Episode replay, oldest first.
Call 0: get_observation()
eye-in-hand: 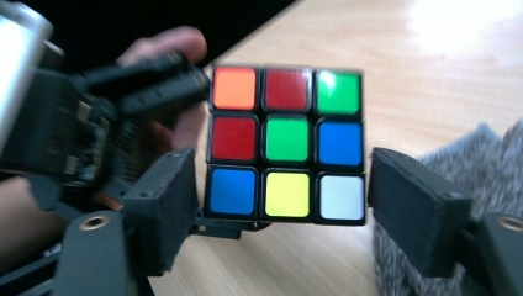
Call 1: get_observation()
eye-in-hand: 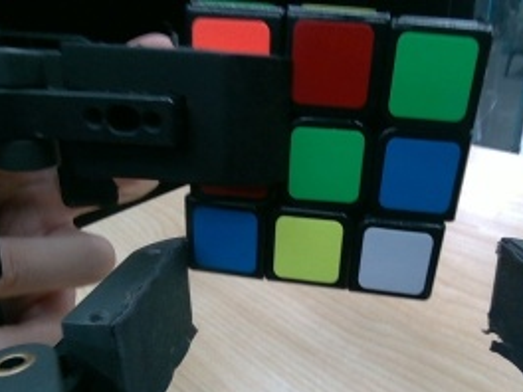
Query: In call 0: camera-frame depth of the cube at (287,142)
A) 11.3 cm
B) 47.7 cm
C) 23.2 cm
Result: A
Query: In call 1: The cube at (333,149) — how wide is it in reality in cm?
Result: 1.2 cm.
